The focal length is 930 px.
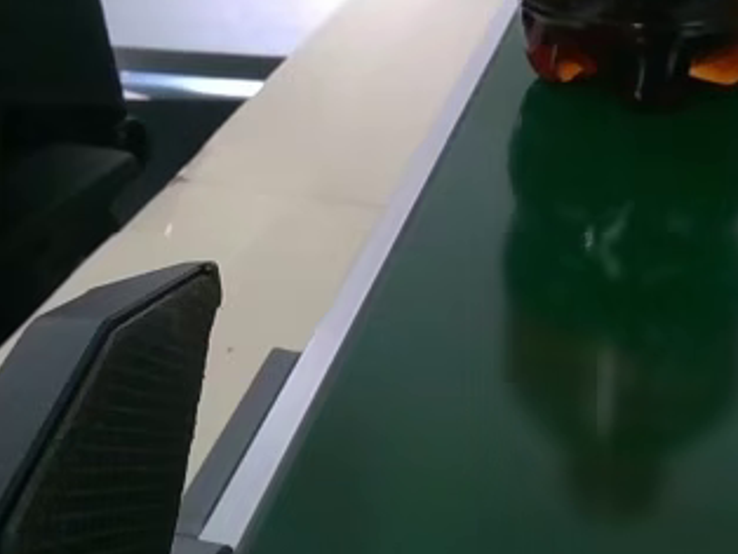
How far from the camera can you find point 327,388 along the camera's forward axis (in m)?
0.160

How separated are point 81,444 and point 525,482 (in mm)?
82

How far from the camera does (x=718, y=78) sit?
0.224 metres

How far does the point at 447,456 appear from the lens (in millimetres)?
143

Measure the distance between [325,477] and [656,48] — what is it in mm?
135

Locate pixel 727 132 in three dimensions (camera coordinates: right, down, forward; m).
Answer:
(0.086, -0.035, 0.217)

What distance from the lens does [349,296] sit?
0.591 feet

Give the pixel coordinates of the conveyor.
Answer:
(635, 407)

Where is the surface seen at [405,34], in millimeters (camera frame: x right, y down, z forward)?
(18, -122, 457)

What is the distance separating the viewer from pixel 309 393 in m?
0.160

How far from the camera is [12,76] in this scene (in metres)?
0.448

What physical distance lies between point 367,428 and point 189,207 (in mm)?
226

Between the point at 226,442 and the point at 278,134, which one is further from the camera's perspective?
the point at 278,134

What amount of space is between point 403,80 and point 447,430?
0.945ft

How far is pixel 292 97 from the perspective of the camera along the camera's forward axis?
424 millimetres

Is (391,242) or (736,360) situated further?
(391,242)

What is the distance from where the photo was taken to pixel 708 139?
21.5 cm

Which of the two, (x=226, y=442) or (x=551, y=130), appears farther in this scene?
(x=551, y=130)
